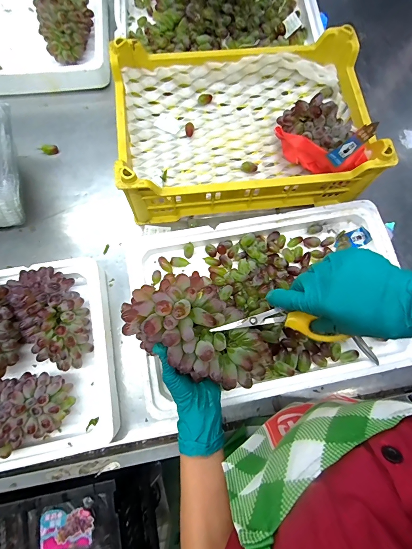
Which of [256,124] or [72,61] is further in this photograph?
[72,61]

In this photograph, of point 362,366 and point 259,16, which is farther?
point 259,16

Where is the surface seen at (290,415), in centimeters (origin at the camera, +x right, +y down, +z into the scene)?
(10.6, 17.8, 35.4)

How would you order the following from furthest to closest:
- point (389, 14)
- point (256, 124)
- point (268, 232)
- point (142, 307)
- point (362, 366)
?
point (389, 14) → point (256, 124) → point (268, 232) → point (362, 366) → point (142, 307)

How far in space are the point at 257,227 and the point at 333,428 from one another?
0.369 meters

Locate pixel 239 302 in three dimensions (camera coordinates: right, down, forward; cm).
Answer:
(5.9, 5.0, 49.6)

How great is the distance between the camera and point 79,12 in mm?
622

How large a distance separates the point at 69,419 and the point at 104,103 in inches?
25.85

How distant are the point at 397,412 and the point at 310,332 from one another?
88 mm

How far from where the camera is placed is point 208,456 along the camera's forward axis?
0.330 m

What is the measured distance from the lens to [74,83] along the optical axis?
625 mm

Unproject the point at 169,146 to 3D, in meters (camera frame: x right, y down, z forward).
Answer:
(-0.074, -0.256, 0.562)

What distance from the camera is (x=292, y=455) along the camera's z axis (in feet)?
0.713

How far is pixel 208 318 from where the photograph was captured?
319 millimetres

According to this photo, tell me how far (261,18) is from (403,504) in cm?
94.9

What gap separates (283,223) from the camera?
0.534 metres

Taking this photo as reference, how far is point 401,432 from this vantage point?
0.662ft

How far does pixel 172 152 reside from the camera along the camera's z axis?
559 millimetres

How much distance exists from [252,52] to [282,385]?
2.096 ft

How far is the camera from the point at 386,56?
0.730m

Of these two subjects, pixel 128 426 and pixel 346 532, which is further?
pixel 128 426

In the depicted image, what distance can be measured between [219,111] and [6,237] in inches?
19.80

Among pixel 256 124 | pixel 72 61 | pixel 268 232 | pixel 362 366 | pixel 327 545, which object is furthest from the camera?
pixel 72 61
